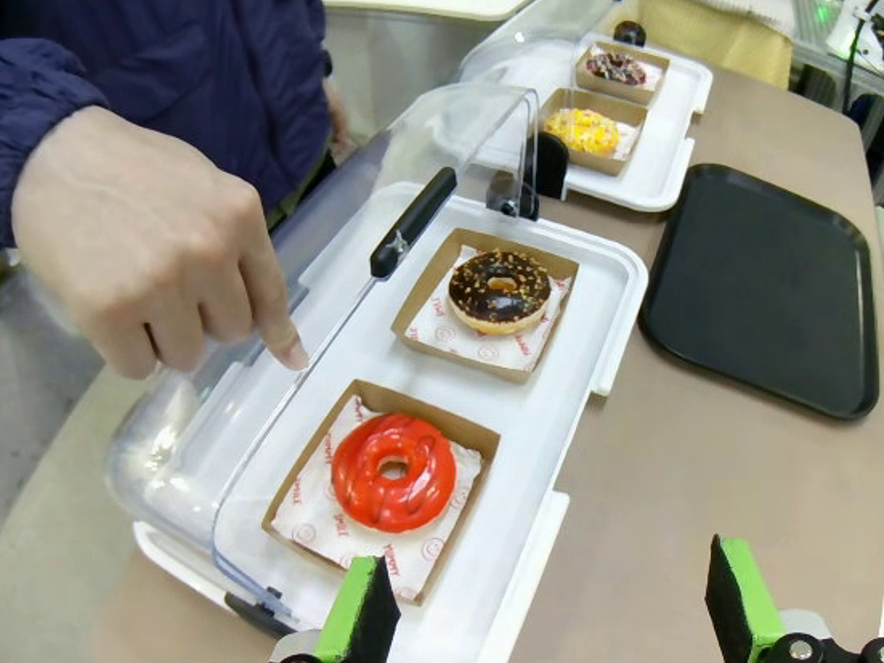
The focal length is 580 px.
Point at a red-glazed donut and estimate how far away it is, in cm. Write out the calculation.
Pixel: (385, 504)
Endpoints: (332, 473), (454, 473)
Size in pixels = 454 − 332 = 122 px
Real size ≈ 8.9 cm
Distance from the camera = focal length × real size ÷ size in pixels = 580 × 8.9 ÷ 122 = 42.3 cm
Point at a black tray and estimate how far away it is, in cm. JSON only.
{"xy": [759, 288], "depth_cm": 59.1}
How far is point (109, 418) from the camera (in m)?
1.333
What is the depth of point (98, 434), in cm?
130.5
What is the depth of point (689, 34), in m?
1.088
